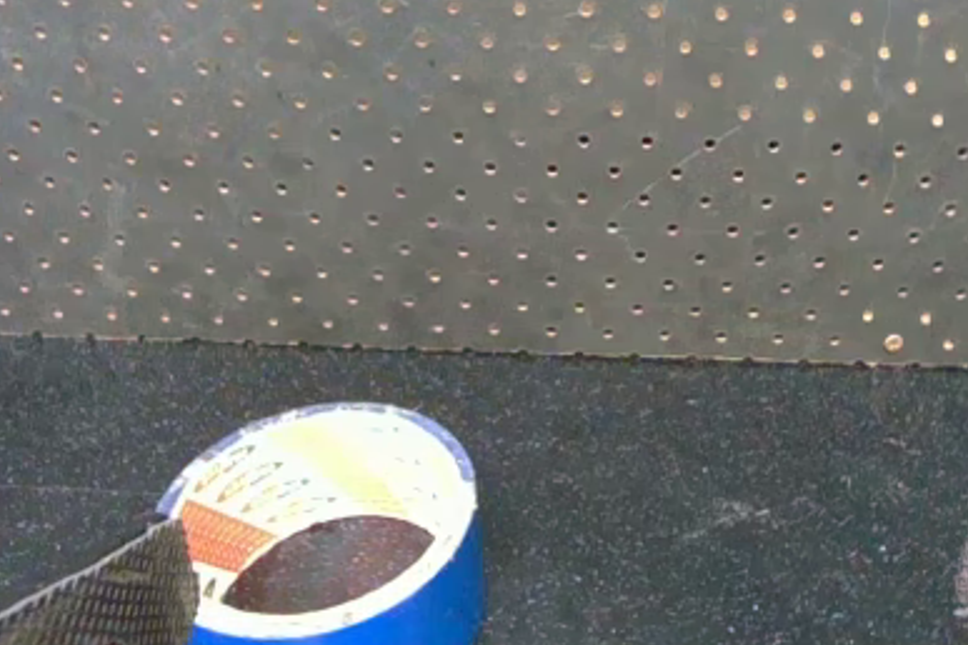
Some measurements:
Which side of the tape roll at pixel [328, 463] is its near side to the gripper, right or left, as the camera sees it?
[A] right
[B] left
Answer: [A]
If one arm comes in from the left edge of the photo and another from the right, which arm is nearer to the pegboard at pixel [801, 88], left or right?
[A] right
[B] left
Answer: [A]
